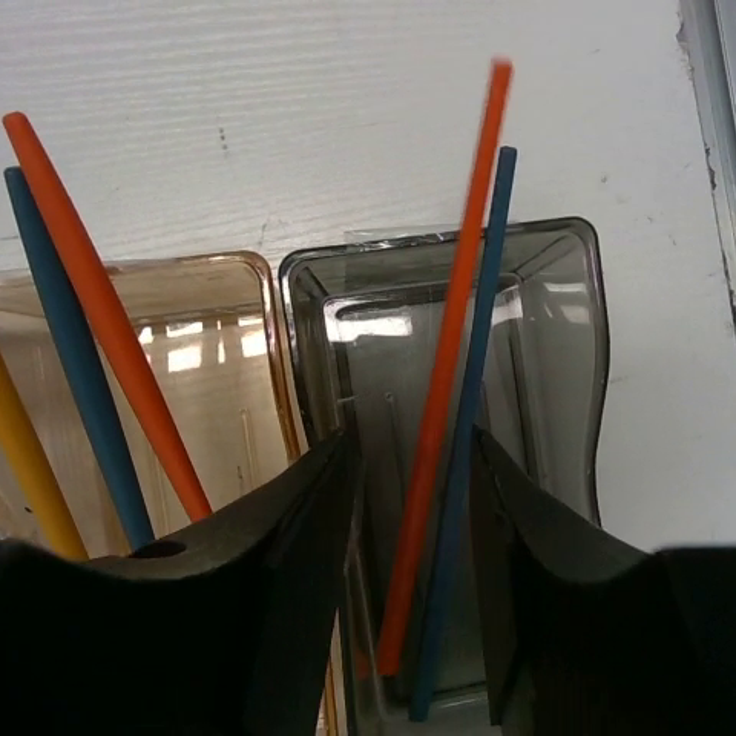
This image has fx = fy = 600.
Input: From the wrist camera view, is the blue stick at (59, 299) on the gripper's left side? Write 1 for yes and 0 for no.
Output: 1
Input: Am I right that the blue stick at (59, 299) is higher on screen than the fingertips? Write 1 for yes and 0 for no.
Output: 1
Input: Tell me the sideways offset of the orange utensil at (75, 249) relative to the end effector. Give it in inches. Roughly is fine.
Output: left 3 in
